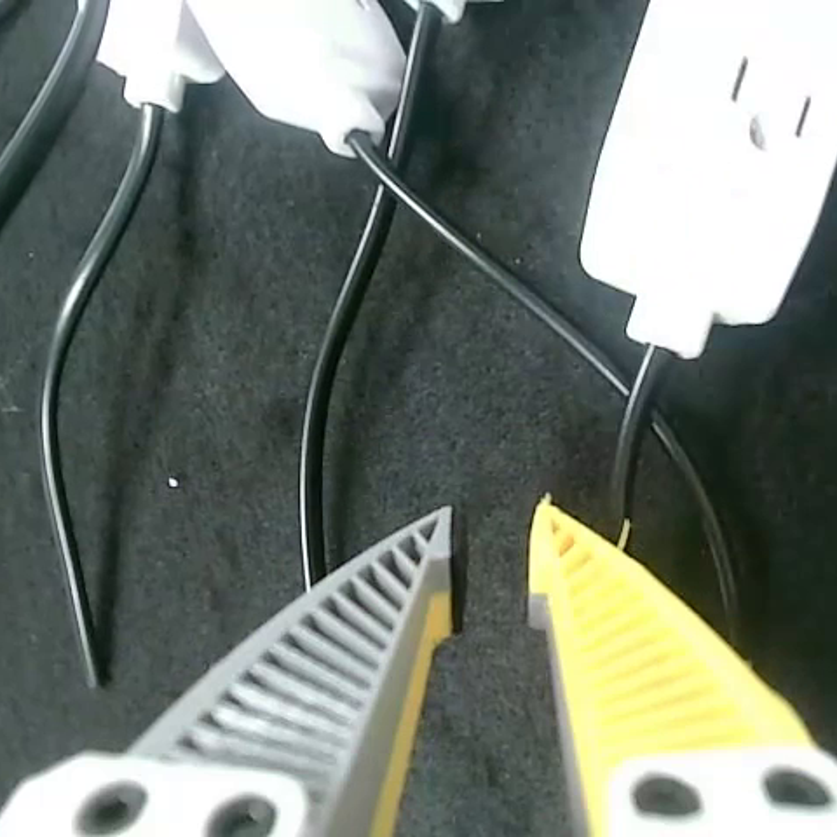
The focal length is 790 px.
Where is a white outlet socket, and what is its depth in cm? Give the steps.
Location: (728, 157)
Endpoints: (610, 126), (825, 196)
Size in the image = √((825 - 610)² + (196 - 126)²) = 226 px
True size ≈ 3.3 cm
Distance from the camera = focal length × true size / size in the image = 790 × 3.3 / 226 = 11.5 cm
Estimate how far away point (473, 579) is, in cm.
15.2
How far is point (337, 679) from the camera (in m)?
0.09
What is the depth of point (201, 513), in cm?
17.2
